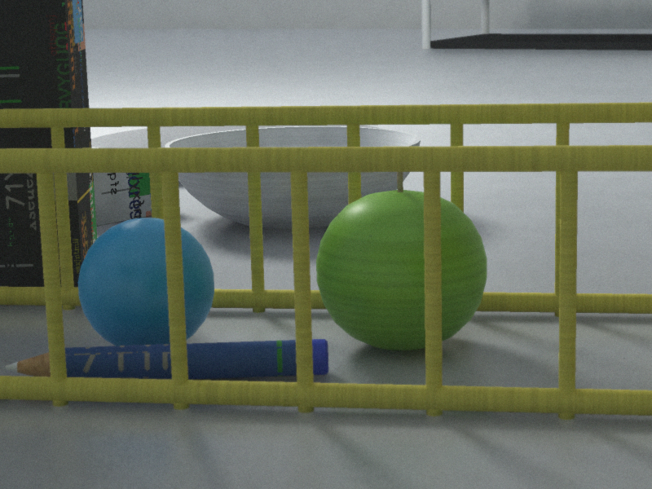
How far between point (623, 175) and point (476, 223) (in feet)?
0.711

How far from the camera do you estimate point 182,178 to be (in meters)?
0.824

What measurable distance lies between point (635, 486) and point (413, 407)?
0.311 ft

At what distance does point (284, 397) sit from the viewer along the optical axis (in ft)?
1.590

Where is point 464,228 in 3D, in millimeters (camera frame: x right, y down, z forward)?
(56, -6, 544)

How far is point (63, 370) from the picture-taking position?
0.499 m

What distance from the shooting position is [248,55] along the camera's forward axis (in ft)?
8.242

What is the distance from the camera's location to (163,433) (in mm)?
469

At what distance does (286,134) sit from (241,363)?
423 mm

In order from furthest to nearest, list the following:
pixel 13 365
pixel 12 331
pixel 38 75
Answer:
pixel 38 75 → pixel 12 331 → pixel 13 365

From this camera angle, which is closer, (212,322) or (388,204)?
(388,204)

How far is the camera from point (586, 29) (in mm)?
3137

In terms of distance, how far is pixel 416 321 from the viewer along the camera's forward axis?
1.753 ft

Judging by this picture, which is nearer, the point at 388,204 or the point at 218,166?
the point at 218,166

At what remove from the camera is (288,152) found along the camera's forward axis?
0.467 meters

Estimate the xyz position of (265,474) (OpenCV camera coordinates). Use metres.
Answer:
(-0.019, 0.073, 0.428)

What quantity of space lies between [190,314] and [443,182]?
47.3 cm
